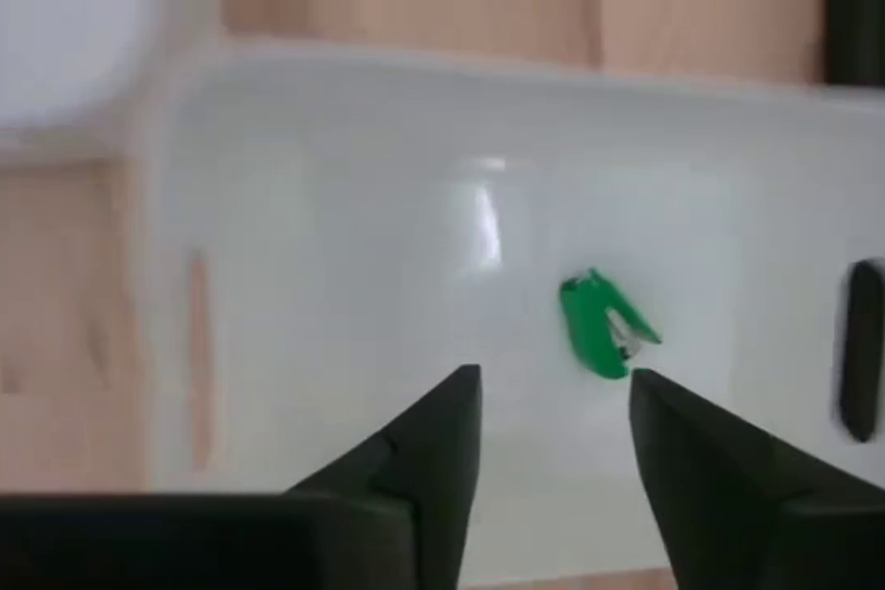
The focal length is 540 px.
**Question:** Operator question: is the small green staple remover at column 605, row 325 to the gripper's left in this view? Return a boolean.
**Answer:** False

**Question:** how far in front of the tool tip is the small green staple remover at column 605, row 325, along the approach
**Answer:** About 0.083 metres

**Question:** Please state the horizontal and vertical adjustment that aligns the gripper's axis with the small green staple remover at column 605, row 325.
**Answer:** Right by 0.024 metres and down by 0.021 metres

